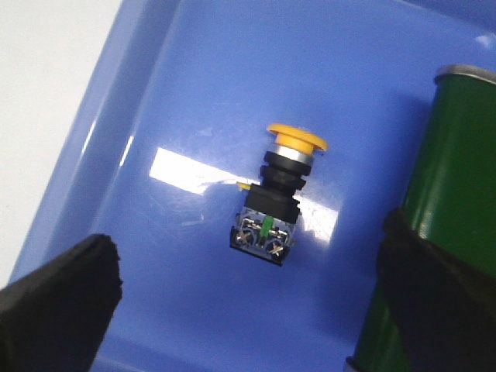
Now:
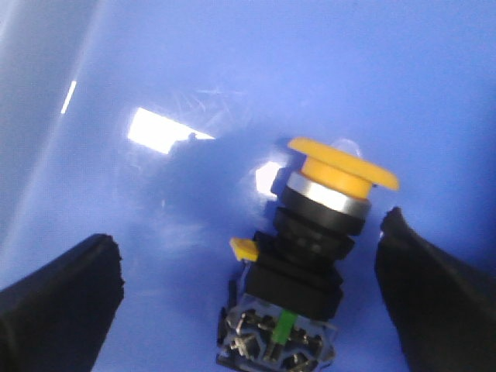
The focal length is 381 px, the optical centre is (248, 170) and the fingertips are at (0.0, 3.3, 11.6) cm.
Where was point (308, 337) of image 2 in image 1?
[280, 231]
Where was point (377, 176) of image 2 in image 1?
[315, 140]
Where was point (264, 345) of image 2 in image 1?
[256, 237]
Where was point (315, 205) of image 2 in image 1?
[281, 157]
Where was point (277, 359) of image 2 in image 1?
[263, 245]
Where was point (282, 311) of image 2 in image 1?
[265, 216]
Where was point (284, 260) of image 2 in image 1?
[265, 188]
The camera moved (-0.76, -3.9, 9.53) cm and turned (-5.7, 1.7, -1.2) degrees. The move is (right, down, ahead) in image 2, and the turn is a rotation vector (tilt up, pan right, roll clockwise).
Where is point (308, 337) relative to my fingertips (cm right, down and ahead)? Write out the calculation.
Same point in image 1: (280, 231)
Lens distortion: small
With the camera's turn undone = (280, 231) rotated by (5.7, -1.7, 1.2) degrees = (267, 193)
Disparity in y = 193 - 337 = -144 px
Pixels from centre = 193 - 170 = 23 px
Depth = (focal length * move down - pixels from centre * move ahead) / disparity = (381 * (-3.9) - 23 * 9.53) / (-144) = (-1485.9 - 219.19) / (-144) = -1705.09 / (-144) = 11.8 cm
Right of the camera = (x - centre x) * depth / focal length = (308 - 248) * 11.8 / 381 = 1.9 cm
Down from the camera = (y - centre y) * depth / focal length = (337 - 170) * 11.8 / 381 = 5.2 cm
Offset = (right, down, depth) - fingertips = (1.9, 5.2, 11.8) - (0.0, 3.3, 11.6) = (1.9, 1.9, 0.2) cm
Between the fingers? maybe
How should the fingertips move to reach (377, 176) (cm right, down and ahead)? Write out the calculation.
Same point in image 1: (315, 140)
Lens distortion: small
With the camera's turn undone = (315, 140) rotated by (5.7, -1.7, 1.2) degrees = (305, 103)
Disparity in y = 103 - 176 = -73 px
Pixels from centre = 103 - 170 = -67 px
Depth = (focal length * move down - pixels from centre * move ahead) / disparity = (381 * (-3.9) - (-67) * 9.53) / (-73) = (-1485.9 - (-638.51)) / (-73) = -847.39 / (-73) = 11.6 cm
Right of the camera = (x - centre x) * depth / focal length = (377 - 248) * 11.6 / 381 = 3.9 cm
Down from the camera = (y - centre y) * depth / focal length = (176 - 170) * 11.6 / 381 = 0.2 cm
Offset = (right, down, depth) - fingertips = (3.9, 0.2, 11.6) - (0.0, 3.3, 11.6) = (3.9, -3.1, 0.0) cm
Between the fingers? no
